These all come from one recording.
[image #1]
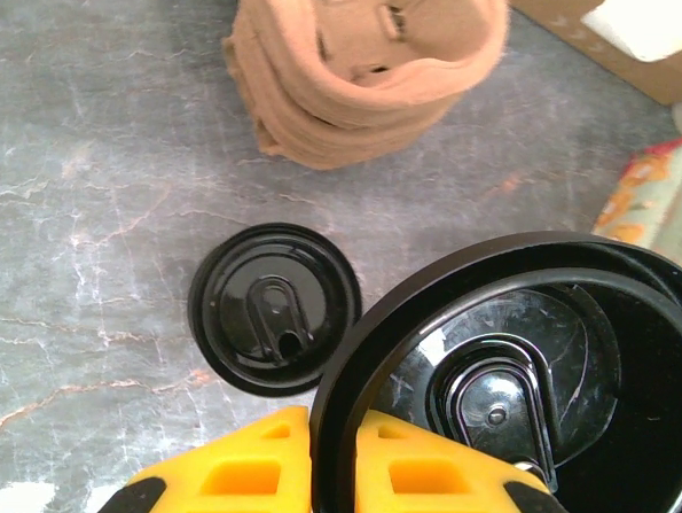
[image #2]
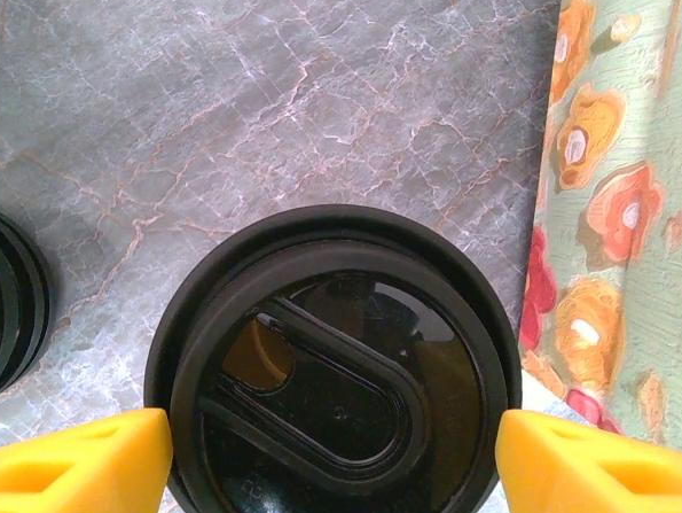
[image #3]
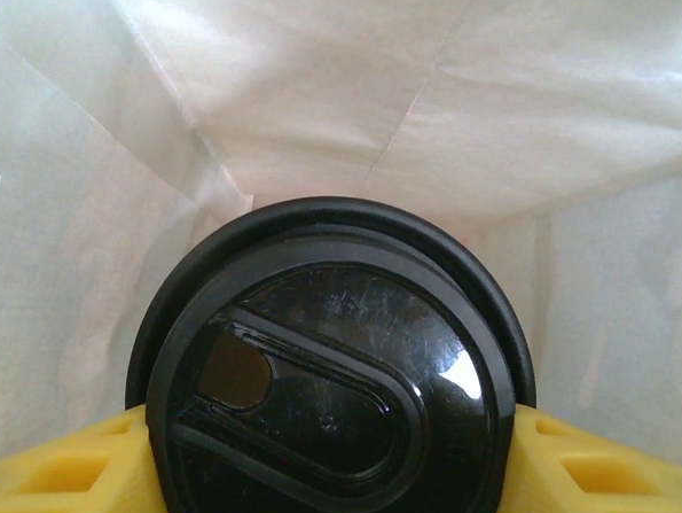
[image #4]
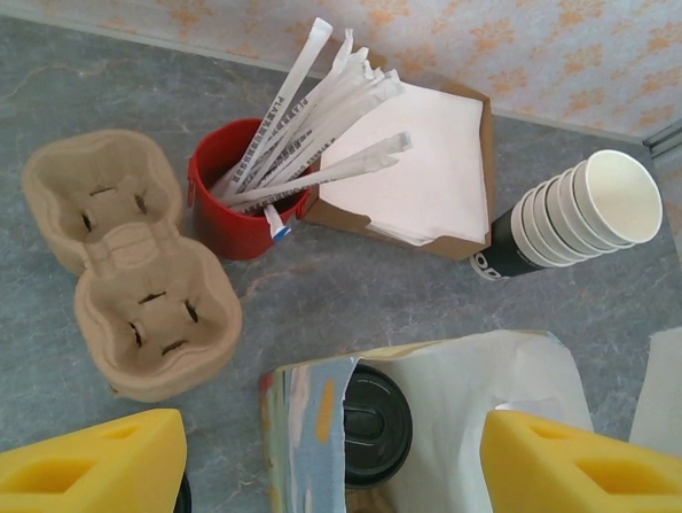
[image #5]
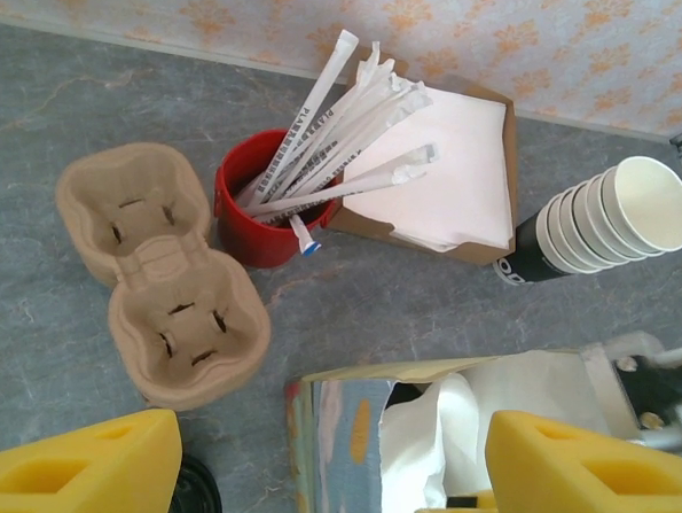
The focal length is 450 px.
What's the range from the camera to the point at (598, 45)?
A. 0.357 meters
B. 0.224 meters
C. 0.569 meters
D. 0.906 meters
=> C
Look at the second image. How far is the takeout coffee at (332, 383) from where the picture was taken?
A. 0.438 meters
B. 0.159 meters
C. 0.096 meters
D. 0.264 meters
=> C
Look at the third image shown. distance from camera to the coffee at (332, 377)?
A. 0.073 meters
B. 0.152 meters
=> A
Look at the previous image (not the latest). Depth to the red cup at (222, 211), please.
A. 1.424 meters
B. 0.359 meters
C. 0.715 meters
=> B
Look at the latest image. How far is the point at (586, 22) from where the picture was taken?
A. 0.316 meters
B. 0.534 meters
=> B
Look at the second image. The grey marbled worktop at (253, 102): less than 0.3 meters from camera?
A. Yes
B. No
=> A
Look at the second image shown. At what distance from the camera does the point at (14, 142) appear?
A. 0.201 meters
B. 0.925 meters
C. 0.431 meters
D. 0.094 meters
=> A
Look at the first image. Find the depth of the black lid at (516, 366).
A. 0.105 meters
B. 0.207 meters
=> A
